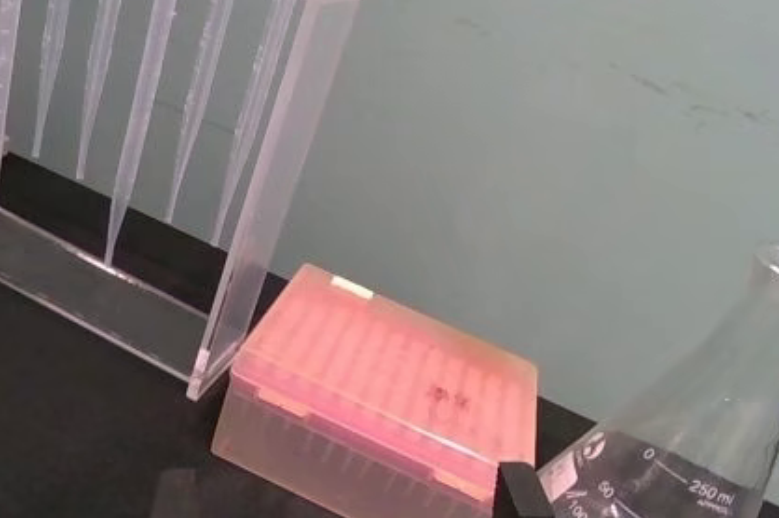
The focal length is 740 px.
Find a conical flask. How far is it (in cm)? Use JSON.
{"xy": [668, 476], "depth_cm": 25.5}
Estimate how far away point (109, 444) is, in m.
0.284
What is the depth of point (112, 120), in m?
0.775
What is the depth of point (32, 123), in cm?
80.6
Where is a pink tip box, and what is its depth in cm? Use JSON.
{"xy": [381, 412], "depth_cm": 26.5}
